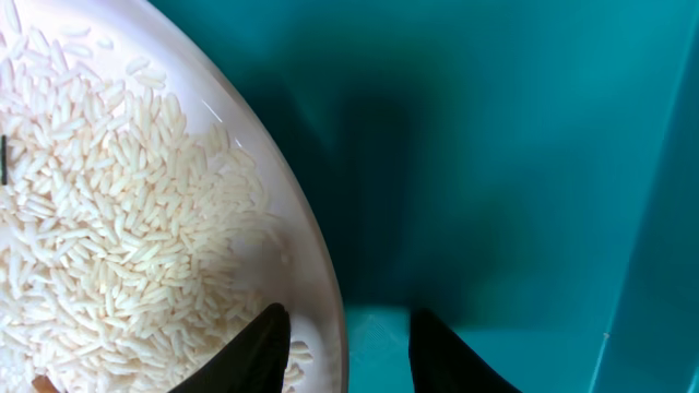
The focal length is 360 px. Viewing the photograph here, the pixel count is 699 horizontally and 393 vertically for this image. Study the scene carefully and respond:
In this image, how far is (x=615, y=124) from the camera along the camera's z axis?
0.082 metres

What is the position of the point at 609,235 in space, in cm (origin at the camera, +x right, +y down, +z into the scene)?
(6.6, 1.0, 8.9)

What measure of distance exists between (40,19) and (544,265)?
0.441ft

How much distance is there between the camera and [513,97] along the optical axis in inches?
3.25

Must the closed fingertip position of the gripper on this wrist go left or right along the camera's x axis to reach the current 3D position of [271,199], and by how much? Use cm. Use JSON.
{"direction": "left", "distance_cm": 1.8}

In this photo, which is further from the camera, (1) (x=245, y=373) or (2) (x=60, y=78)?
(2) (x=60, y=78)

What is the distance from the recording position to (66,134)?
82 millimetres

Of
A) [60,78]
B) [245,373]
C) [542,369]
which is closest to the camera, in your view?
[245,373]

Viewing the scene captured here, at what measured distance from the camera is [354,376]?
0.347 ft

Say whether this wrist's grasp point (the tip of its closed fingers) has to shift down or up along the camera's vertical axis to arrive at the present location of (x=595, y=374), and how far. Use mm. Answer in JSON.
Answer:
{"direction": "down", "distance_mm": 17}

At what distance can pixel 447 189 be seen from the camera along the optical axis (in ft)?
0.293

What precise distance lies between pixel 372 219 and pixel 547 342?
6.1cm

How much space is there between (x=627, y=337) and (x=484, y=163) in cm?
6.2

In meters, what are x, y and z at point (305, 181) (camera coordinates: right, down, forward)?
(-0.012, -0.004, 0.090)

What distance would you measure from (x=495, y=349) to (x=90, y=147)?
0.385ft

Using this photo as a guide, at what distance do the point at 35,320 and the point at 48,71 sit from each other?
2.44 inches

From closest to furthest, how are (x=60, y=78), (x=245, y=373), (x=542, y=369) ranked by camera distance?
(x=245, y=373) → (x=60, y=78) → (x=542, y=369)

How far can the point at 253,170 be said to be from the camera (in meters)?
0.083

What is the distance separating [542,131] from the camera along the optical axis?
8.4cm

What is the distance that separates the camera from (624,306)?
0.306 ft

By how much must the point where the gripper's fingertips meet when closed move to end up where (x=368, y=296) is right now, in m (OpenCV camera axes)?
(0.006, -0.006, 0.003)

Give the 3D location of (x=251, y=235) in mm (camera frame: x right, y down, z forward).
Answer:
(-24, 9, 86)

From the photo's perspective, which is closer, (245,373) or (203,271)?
(245,373)

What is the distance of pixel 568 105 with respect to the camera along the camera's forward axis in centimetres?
8.2

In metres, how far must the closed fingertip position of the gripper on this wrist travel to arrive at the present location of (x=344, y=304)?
0.006

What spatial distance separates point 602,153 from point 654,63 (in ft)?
0.071
